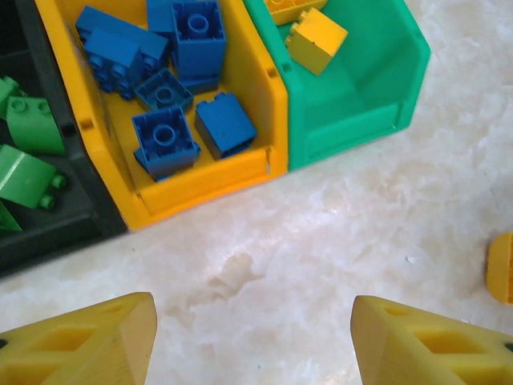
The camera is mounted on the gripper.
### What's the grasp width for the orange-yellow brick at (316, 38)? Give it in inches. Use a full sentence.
A gripper closing on the orange-yellow brick at (316, 38) needs an opening of about 1.7 in.

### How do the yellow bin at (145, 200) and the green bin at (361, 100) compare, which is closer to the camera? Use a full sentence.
In the depth comparison of the yellow bin at (145, 200) and the green bin at (361, 100), the closer one is the yellow bin.

